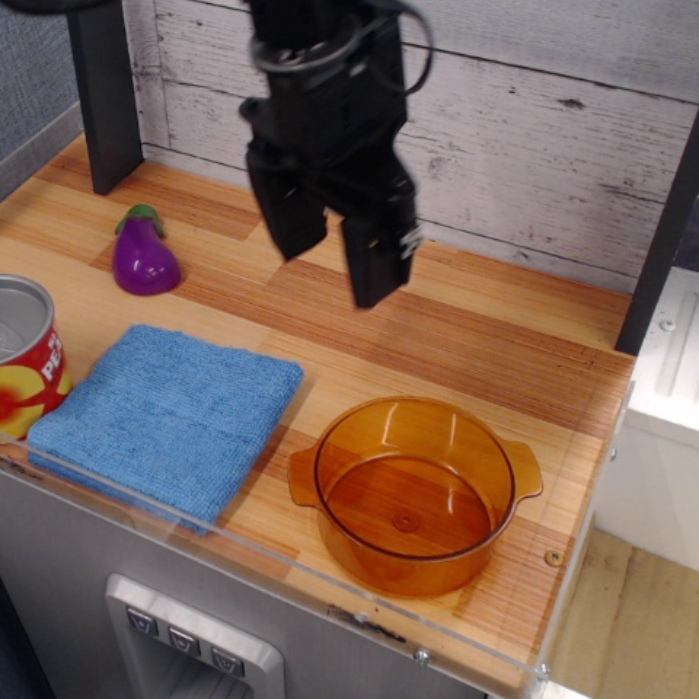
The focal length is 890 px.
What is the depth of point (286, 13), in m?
0.303
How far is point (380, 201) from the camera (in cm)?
33.8
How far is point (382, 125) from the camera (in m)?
0.348
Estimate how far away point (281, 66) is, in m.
0.310
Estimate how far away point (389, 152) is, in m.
0.340
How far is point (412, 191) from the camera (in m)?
0.321
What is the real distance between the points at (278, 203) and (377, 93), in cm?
7.3
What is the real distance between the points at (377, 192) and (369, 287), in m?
0.048
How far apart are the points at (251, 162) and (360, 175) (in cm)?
6.6
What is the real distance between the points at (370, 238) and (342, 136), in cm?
4.0
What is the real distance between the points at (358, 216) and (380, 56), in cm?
5.9
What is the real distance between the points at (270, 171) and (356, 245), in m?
0.060
